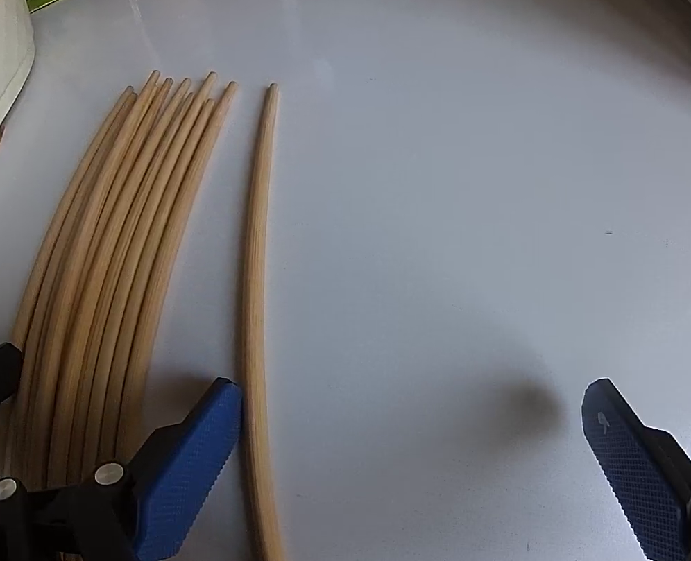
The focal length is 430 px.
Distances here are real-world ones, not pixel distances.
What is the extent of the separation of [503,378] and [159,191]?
0.460 ft

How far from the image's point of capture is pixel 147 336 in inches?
5.08

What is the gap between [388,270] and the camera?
136 millimetres

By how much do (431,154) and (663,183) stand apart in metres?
0.10

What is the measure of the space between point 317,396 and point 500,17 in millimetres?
219

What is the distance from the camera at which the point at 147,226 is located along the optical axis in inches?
5.81

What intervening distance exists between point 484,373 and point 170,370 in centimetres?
9.8

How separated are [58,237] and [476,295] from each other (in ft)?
0.56

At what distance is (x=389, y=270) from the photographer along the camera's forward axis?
5.34 inches

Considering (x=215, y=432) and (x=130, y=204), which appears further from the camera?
(x=130, y=204)

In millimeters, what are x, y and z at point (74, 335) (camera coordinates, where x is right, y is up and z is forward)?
(-97, -19, 128)

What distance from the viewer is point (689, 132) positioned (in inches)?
6.09

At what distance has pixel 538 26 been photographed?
0.19m

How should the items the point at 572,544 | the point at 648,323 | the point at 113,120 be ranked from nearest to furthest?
the point at 572,544, the point at 648,323, the point at 113,120

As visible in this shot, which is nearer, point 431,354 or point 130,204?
point 431,354

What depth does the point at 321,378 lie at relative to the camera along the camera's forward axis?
123mm

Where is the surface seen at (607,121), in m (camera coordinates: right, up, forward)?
(0.117, 0.074, 0.159)

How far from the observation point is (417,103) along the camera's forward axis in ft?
0.55

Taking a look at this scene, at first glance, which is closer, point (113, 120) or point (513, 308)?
point (513, 308)

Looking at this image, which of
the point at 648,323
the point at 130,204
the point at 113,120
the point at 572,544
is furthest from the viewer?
the point at 113,120

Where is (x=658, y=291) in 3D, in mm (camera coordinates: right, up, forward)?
(111, -4, 123)

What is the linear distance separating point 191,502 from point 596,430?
0.10 metres

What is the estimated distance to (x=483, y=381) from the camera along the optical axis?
0.12 metres
